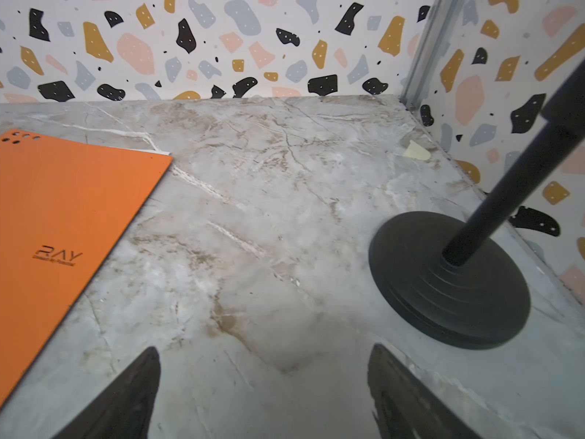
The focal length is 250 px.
<question>Tell me the distance from the viewpoint to the point at column 148, row 145.
Options: 8.8 inches | 12.6 inches</question>
<answer>12.6 inches</answer>
<question>Which sits in front relative to the camera, the point at column 165, row 52 or the point at column 169, row 195?
Options: the point at column 165, row 52 | the point at column 169, row 195</question>
<answer>the point at column 169, row 195</answer>
<question>Estimate depth: the point at column 173, row 232.
Options: 3.1 inches | 9.1 inches | 15.5 inches | 5.3 inches</question>
<answer>9.1 inches</answer>
<question>From the camera's point of view, is the point at column 90, row 206 or the point at column 210, row 288 farther away?
Options: the point at column 90, row 206 | the point at column 210, row 288</question>
<answer>the point at column 90, row 206</answer>
